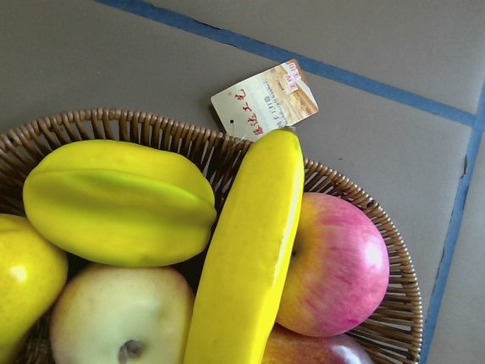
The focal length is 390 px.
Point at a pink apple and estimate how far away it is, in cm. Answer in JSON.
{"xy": [336, 285], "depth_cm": 20.1}
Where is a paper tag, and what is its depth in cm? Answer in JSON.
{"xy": [273, 99], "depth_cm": 27.5}
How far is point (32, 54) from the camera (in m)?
0.25
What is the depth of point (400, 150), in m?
0.30
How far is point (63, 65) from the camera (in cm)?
25.5
